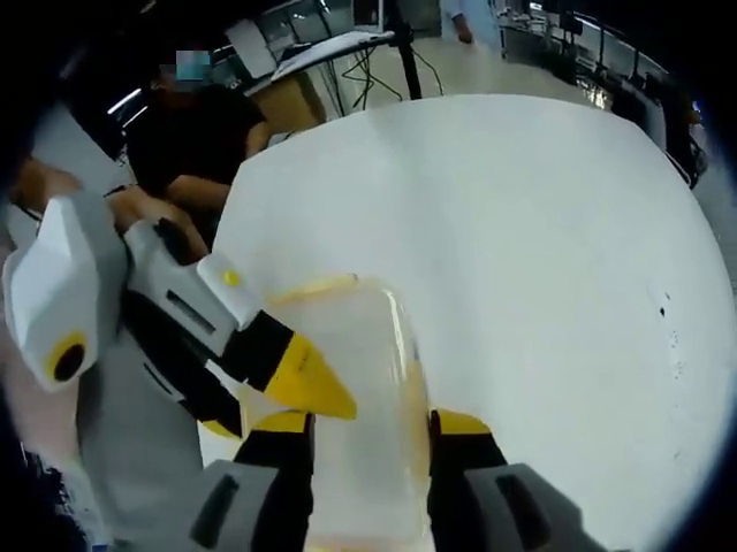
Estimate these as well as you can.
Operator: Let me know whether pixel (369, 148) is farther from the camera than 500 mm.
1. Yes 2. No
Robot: 2. No
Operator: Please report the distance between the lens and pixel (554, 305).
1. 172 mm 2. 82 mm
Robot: 1. 172 mm
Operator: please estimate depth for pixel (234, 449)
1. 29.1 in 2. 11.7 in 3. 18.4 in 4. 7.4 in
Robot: 4. 7.4 in
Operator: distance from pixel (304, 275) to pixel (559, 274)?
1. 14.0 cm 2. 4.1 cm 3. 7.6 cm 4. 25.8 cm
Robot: 4. 25.8 cm
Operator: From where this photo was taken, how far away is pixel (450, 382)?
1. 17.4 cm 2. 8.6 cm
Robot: 1. 17.4 cm
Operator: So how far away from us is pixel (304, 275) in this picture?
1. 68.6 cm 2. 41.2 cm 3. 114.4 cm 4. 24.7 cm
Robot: 4. 24.7 cm
